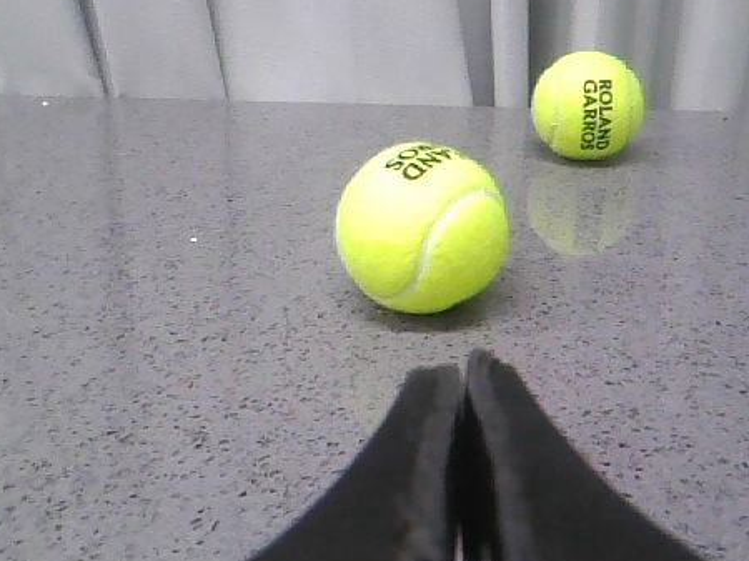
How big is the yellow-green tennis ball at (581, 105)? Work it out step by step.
Physical size ≈ 6.9 cm
Endpoints: (531, 105), (643, 105)
Size in pixels = 643 − 531 = 112 px
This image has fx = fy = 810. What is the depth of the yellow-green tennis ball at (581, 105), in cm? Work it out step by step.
Depth = focal length × physical size / size in pixels = 810 × 6.9 / 112 = 49.9 cm
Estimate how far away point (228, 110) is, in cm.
64.4
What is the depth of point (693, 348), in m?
0.31
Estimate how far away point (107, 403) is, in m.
0.28
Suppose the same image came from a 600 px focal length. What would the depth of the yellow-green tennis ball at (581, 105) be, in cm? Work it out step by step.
Depth = focal length × physical size / size in pixels = 600 × 6.9 / 112 = 37.0 cm
